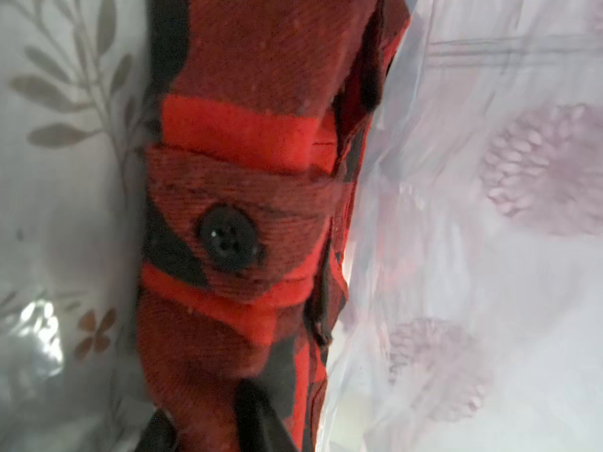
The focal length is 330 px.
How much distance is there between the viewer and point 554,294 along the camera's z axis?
641mm

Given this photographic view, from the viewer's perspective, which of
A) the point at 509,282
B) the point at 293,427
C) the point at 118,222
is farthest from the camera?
the point at 509,282

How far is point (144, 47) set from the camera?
0.200ft

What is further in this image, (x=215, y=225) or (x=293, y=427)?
(x=293, y=427)

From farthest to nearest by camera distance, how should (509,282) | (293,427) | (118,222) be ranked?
(509,282), (293,427), (118,222)

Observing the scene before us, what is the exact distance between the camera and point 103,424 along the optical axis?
2.55 inches

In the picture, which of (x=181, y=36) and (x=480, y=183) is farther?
(x=480, y=183)

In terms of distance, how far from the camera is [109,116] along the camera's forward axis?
0.183 ft

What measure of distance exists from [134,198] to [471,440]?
2.472ft

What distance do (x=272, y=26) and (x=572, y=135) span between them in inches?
28.96

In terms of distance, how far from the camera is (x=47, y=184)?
46mm

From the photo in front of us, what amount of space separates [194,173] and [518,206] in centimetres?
70.8

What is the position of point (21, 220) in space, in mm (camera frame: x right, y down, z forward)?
(-43, -1, 43)

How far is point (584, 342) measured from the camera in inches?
24.65

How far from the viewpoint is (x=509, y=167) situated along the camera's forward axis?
67.4 centimetres

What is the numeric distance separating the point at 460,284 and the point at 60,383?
2.301ft

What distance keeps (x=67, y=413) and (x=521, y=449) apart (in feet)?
2.492

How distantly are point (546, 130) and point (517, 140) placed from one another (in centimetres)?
3.8

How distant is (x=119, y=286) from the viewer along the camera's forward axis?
6.3 centimetres

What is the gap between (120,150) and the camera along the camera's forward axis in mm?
59

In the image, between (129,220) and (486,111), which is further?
(486,111)

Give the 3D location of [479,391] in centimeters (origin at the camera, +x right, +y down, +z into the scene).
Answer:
(29.2, 26.8, 65.3)

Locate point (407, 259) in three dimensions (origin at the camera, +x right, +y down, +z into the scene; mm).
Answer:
(190, 62, 700)
